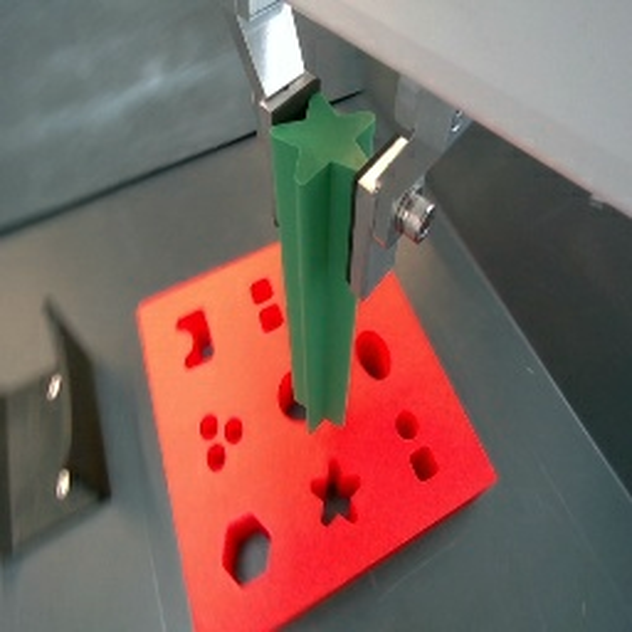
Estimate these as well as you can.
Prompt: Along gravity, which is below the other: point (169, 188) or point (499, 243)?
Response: point (169, 188)

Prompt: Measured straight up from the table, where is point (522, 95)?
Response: 30.3cm

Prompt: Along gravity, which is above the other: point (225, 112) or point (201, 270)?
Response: point (225, 112)

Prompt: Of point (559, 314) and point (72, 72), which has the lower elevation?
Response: point (559, 314)

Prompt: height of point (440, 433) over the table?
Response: 4.9cm

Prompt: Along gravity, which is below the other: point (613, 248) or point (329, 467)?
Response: point (329, 467)

